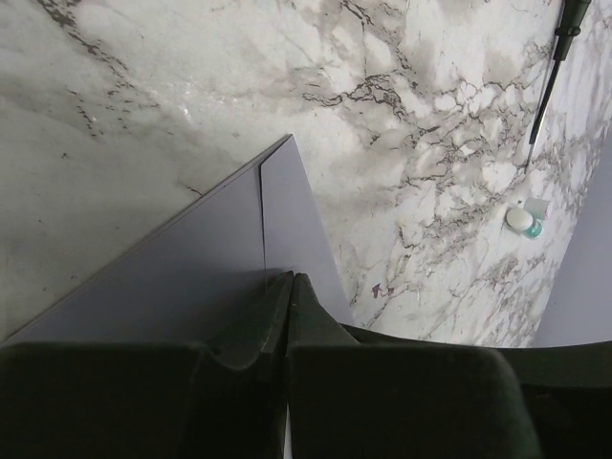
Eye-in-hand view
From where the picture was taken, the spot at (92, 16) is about 83 millimetres away.
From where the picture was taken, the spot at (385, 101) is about 166 millimetres away.
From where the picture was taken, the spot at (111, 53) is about 88 millimetres away.
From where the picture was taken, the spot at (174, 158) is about 106 millimetres away.
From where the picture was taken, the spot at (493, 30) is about 219 millimetres away.
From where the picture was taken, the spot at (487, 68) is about 227 millimetres away.
